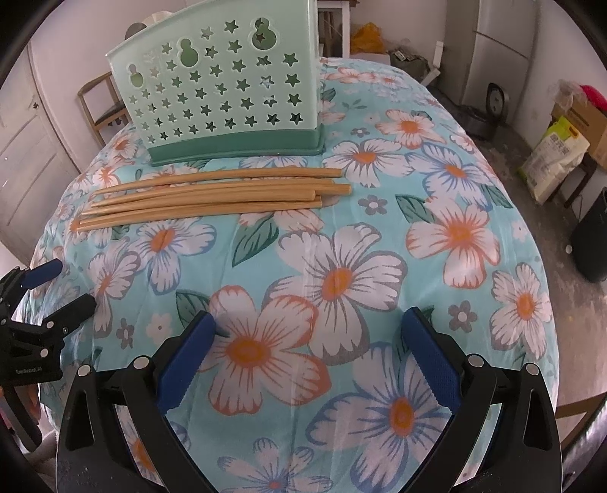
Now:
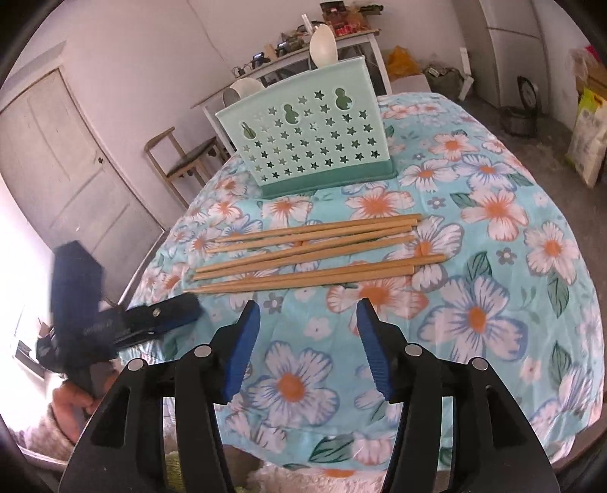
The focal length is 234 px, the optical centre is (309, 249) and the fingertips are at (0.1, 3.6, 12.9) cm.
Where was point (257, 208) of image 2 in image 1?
[134, 177]
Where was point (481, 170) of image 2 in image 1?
[447, 170]
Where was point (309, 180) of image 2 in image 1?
[203, 146]
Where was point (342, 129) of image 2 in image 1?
[254, 77]
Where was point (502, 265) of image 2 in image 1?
[454, 331]
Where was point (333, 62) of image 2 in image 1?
out of view
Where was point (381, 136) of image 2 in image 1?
[310, 95]
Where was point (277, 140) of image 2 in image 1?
[167, 89]
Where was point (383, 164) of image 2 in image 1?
[306, 134]
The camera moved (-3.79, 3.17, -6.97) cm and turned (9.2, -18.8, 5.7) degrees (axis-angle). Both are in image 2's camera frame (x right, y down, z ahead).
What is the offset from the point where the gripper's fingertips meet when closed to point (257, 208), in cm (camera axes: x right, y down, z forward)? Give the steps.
In image 1: (134, 177)
Lens distortion: too large to triangulate
Estimated depth ~ 28.4 cm
Right of the camera ~ -6.6 cm
Down from the camera ~ -5.2 cm
From the fingertips = (right, down, depth) - fingertips = (-6.6, -5.2, 28.4) - (0.1, 3.6, 12.9) = (-6.7, -8.8, 15.5) cm
Is that point where the fingertips would close? no
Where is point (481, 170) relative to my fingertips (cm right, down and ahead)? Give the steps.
In image 1: (447, 170)
Lens distortion: too large to triangulate
Estimated depth ~ 18.7 cm
Right of the camera ~ 18.2 cm
Down from the camera ~ -8.3 cm
From the fingertips = (right, down, depth) - fingertips = (18.2, -8.3, 18.7) - (0.1, 3.6, 12.9) = (18.1, -11.9, 5.8) cm
Is that point where the fingertips would close? no
